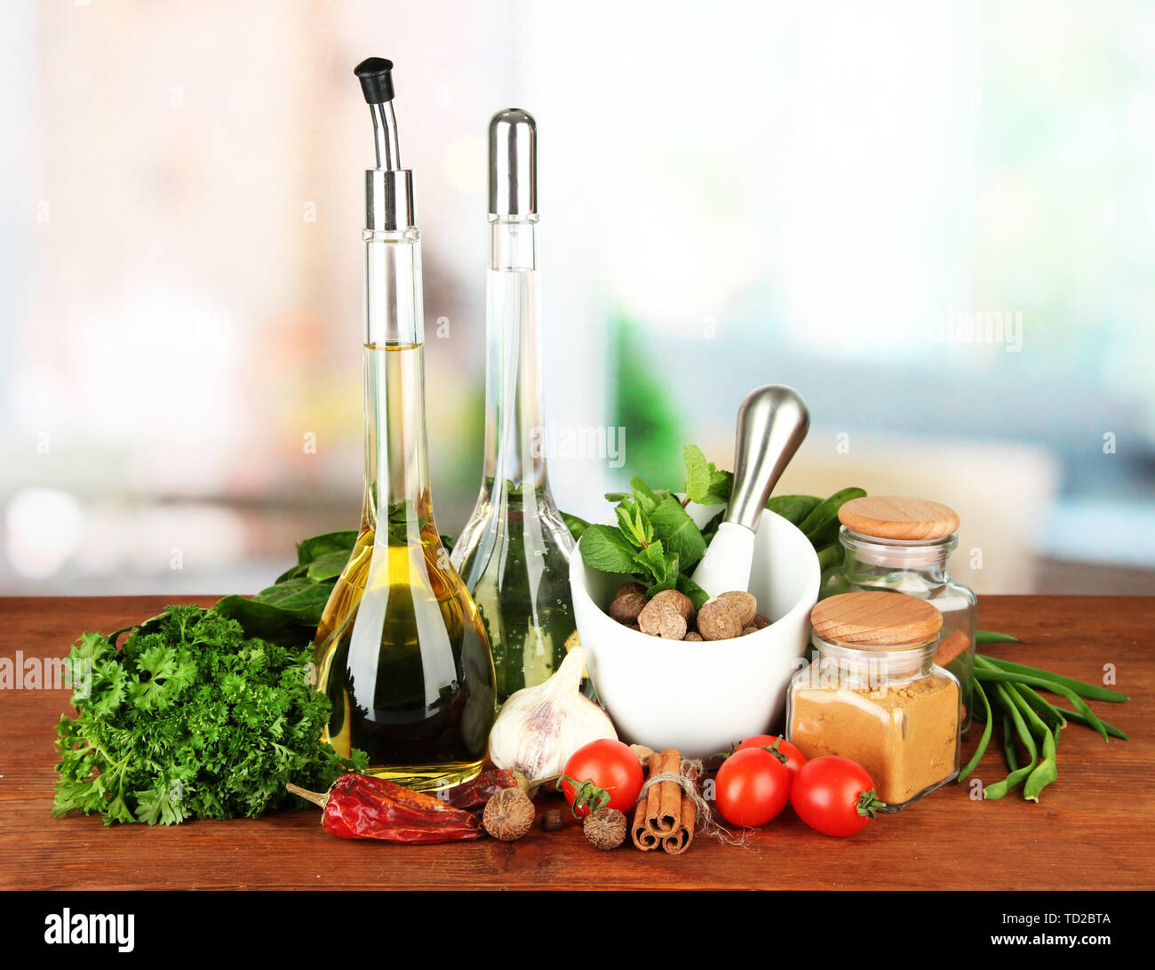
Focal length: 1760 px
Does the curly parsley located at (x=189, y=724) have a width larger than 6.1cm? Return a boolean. True
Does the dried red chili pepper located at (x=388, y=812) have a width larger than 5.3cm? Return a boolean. False
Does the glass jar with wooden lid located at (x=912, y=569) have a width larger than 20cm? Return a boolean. False
